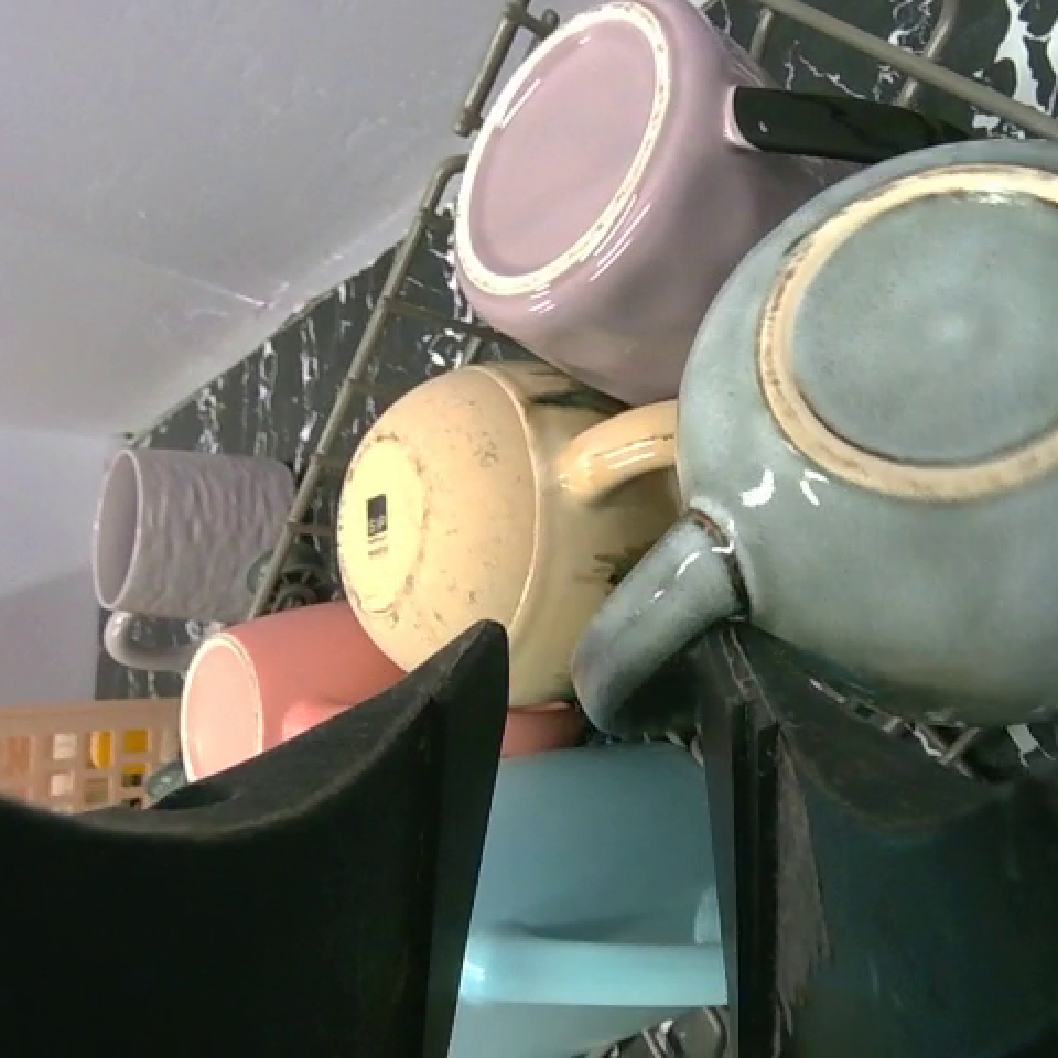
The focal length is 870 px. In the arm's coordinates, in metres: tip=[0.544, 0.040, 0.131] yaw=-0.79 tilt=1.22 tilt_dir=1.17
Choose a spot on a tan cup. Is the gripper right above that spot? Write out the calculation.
Tan cup: pixel (501, 497)
Going straight down, the gripper lands at: (612, 635)
Offset right in the picture ≈ -0.065 m
Offset up in the picture ≈ 0.039 m
Picture right, in the arm's axes = (cos(yaw), sin(yaw)) = (cos(-0.79), sin(-0.79)) = (0.704, -0.710)
Picture up, in the arm's axes = (-sin(yaw), cos(yaw)) = (0.710, 0.704)
Move = offset right × picture right + offset up × picture up = -0.065 × (0.704, -0.710) + 0.039 × (0.710, 0.704) = (-0.018, 0.074) m
Target = tip + move = (0.544, 0.040) + (-0.018, 0.074) = (0.526, 0.114) m
Length of the move = √((-0.018)² + 0.074²) = 0.076 m
Lined up (within 0.02 m)? 0.076 ≥ 0.02, so no
